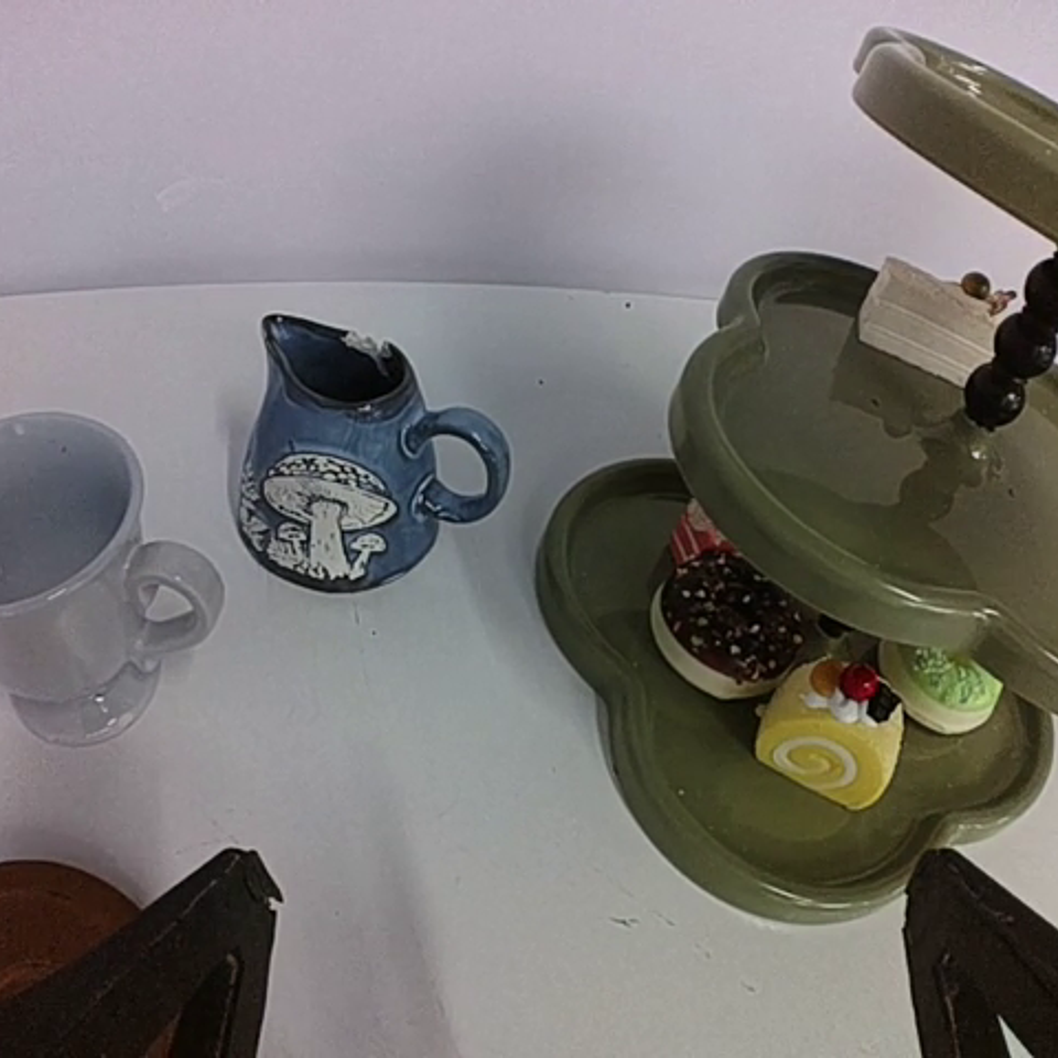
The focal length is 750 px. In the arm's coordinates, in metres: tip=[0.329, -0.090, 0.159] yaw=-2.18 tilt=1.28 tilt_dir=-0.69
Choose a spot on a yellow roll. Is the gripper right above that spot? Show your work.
Yellow roll: at (834, 735)
Going straight down, the gripper lands at: (462, 1038)
Error right in the picture: about 0.128 m
Error up in the picture: about 0.111 m
Picture right, in the arm's axes = (cos(yaw), sin(yaw)) = (cos(-2.18), sin(-2.18)) = (-0.572, -0.820)
Picture up, in the arm's axes = (-sin(yaw), cos(yaw)) = (0.820, -0.572)
Move = error right * picture right + error up * picture up = 0.128 * (-0.572, -0.820) + 0.111 * (0.820, -0.572) = (0.018, -0.168) m
Goal = tip + move = (0.329, -0.090) + (0.018, -0.168) = (0.347, -0.258) m
Length of the move = sqrt(0.018^2 + (-0.168)^2) = 0.169 m
Lined up (within 0.02 m)? 0.169 >= 0.02, so no
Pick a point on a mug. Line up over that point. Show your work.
Mug: at (31, 554)
Going straight down, the gripper lands at: (462, 1038)
Error right in the picture: about -0.179 m
Error up in the picture: about 0.119 m
Picture right, in the arm's axes = (cos(yaw), sin(yaw)) = (cos(-2.18), sin(-2.18)) = (-0.572, -0.820)
Picture up, in the arm's axes = (-sin(yaw), cos(yaw)) = (0.820, -0.572)
Move = error right * picture right + error up * picture up = -0.179 * (-0.572, -0.820) + 0.119 * (0.820, -0.572) = (0.200, 0.079) m
Goal = tip + move = (0.329, -0.090) + (0.200, 0.079) = (0.529, -0.011) m
Length of the move = sqrt(0.200^2 + 0.079^2) = 0.215 m
Lined up to begin with (within 0.02 m)? 0.215 >= 0.02, so no
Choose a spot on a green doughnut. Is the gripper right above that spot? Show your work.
Green doughnut: at (944, 686)
Going straight down, the gripper lands at: (462, 1038)
Error right in the picture: about 0.207 m
Error up in the picture: about 0.151 m
Picture right, in the arm's axes = (cos(yaw), sin(yaw)) = (cos(-2.18), sin(-2.18)) = (-0.572, -0.820)
Picture up, in the arm's axes = (-sin(yaw), cos(yaw)) = (0.820, -0.572)
Move = error right * picture right + error up * picture up = 0.207 * (-0.572, -0.820) + 0.151 * (0.820, -0.572) = (0.005, -0.256) m
Goal = tip + move = (0.329, -0.090) + (0.005, -0.256) = (0.334, -0.346) m
Length of the move = sqrt(0.005^2 + (-0.256)^2) = 0.256 m
Lined up (within 0.02 m)? 0.256 >= 0.02, so no
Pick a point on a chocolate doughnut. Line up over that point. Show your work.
Chocolate doughnut: at (730, 620)
Going straight down, the gripper lands at: (462, 1038)
Error right in the picture: about 0.094 m
Error up in the picture: about 0.169 m
Picture right, in the arm's axes = (cos(yaw), sin(yaw)) = (cos(-2.18), sin(-2.18)) = (-0.572, -0.820)
Picture up, in the arm's axes = (-sin(yaw), cos(yaw)) = (0.820, -0.572)
Move = error right * picture right + error up * picture up = 0.094 * (-0.572, -0.820) + 0.169 * (0.820, -0.572) = (0.085, -0.174) m
Goal = tip + move = (0.329, -0.090) + (0.085, -0.174) = (0.414, -0.264) m
Length of the move = sqrt(0.085^2 + (-0.174)^2) = 0.194 m
Lined up to begin with (within 0.02 m)? 0.194 >= 0.02, so no
